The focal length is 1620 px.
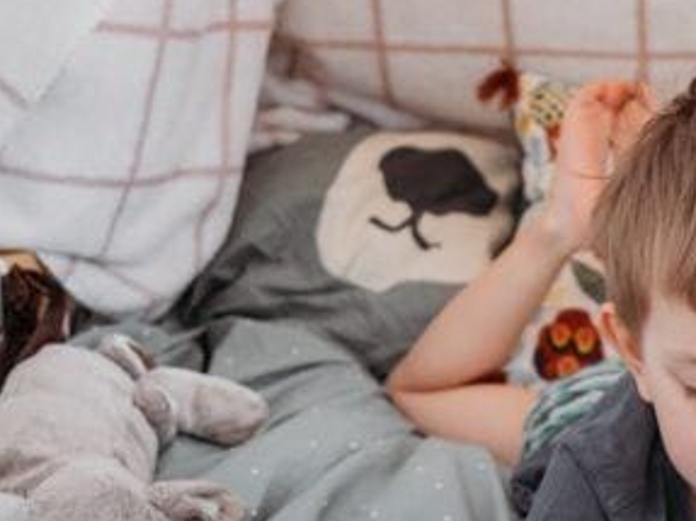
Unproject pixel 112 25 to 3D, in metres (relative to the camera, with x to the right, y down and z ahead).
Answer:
(-0.21, -0.21, 1.49)

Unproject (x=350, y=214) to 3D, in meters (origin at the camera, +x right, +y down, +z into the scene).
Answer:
(0.00, -0.05, 1.65)

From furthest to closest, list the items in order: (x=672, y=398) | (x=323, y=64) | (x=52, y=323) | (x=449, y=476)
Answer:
(x=323, y=64)
(x=52, y=323)
(x=449, y=476)
(x=672, y=398)

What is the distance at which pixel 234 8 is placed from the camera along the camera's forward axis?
163 centimetres

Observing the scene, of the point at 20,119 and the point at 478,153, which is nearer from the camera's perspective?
the point at 20,119

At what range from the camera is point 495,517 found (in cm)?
118

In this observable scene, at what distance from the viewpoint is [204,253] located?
1638mm

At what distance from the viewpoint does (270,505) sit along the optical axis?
125cm

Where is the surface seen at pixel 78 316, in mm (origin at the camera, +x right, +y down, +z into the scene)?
(-245, 52, 1539)

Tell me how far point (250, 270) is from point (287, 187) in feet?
0.32

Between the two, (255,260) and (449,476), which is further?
(255,260)

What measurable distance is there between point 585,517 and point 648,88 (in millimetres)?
669

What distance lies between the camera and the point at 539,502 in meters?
0.96

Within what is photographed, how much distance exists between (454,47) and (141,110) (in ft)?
1.18

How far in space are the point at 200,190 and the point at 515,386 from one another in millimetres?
382

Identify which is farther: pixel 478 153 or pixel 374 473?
pixel 478 153

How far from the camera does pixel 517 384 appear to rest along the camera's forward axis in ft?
4.90

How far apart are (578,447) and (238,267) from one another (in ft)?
2.40

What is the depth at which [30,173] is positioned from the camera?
1483mm

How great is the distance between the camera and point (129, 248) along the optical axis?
1.56 meters

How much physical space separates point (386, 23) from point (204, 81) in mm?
222

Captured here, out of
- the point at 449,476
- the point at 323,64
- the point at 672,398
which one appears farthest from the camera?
the point at 323,64

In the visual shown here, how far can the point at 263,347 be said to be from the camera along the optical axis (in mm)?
1516
